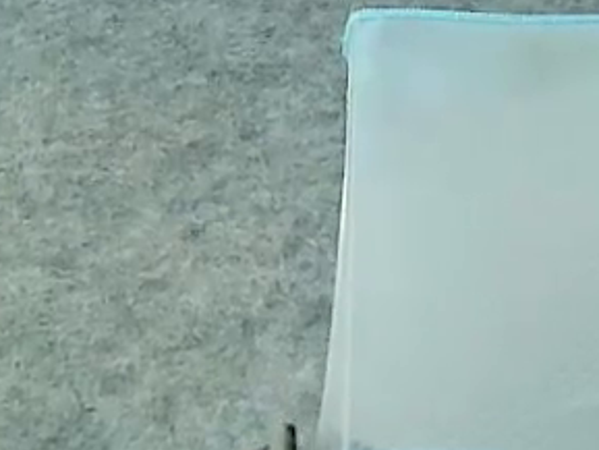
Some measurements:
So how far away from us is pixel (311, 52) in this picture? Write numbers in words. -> Thirty centimetres.
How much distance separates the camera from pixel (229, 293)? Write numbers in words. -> Twenty-five centimetres.
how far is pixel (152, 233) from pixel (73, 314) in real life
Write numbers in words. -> Three centimetres.
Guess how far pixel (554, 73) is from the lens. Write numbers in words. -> Twenty-five centimetres.
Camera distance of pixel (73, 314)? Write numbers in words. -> Twenty-five centimetres.
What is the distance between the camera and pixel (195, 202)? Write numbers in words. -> Twenty-seven centimetres.
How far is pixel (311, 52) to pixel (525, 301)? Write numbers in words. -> Thirteen centimetres.
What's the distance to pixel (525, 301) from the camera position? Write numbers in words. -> Twenty centimetres.
